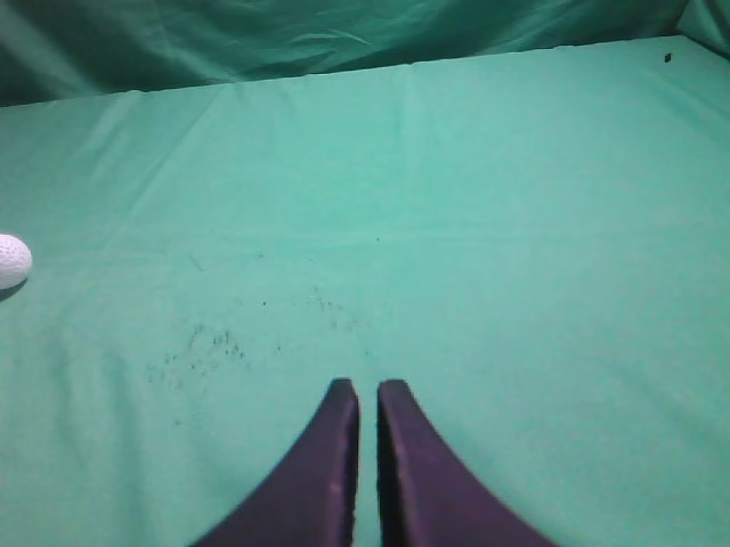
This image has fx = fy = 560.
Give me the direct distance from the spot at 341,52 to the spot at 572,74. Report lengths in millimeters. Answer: 266 mm
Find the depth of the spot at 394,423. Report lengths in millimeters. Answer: 94 mm
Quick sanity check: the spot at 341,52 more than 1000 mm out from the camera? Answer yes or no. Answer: no
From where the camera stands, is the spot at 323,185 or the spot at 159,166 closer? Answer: the spot at 323,185
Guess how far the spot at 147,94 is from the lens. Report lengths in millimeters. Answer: 707 mm
